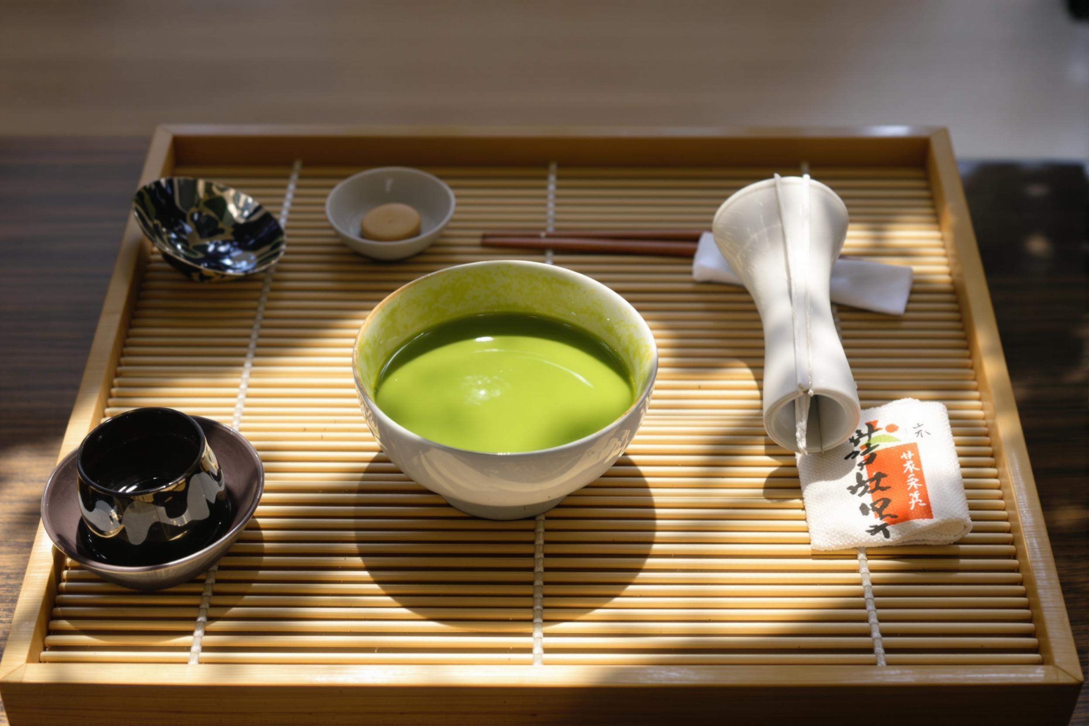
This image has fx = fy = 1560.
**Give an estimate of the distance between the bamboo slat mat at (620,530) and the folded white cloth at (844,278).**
194 millimetres

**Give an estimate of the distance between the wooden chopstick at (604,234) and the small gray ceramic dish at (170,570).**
298 millimetres

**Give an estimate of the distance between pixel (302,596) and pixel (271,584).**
15 millimetres

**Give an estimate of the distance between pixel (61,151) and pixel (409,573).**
437 millimetres

